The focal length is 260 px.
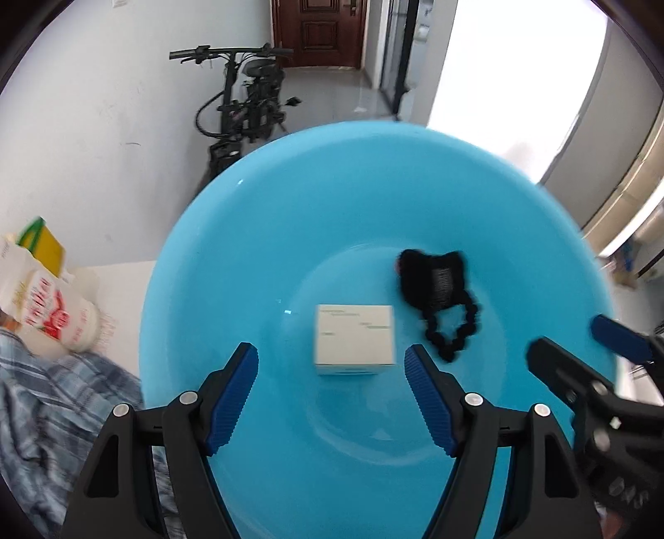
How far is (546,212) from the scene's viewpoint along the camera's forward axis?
6.01 inches

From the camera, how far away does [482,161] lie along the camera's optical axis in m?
0.16

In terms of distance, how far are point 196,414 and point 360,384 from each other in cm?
12.7

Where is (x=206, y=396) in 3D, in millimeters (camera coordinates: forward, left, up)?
(72, 42, -40)

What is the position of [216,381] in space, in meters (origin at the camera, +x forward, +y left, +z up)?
(0.081, 0.042, -0.038)

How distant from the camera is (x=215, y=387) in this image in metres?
0.08

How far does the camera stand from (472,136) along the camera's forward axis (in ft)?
3.41

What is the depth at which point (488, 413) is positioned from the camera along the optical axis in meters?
0.06

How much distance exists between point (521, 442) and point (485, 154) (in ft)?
0.66

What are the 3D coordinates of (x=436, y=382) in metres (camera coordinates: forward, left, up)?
(0.082, -0.038, -0.038)

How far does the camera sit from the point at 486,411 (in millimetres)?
62

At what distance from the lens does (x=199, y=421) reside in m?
0.06

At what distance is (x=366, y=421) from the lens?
0.528 ft

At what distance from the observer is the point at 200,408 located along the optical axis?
0.07m
